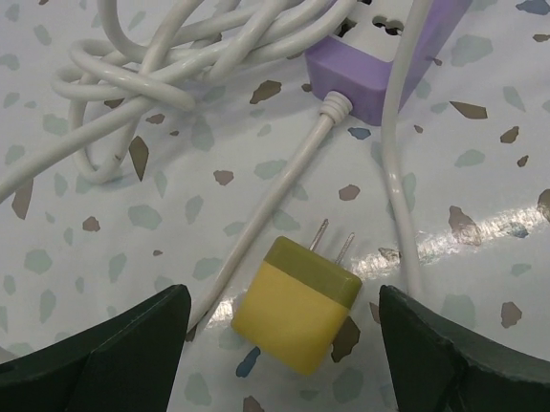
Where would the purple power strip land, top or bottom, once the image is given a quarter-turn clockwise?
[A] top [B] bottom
[B]
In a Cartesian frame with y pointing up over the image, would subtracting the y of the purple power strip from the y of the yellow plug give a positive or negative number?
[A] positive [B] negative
[B]
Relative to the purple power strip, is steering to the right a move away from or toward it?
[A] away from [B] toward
[B]
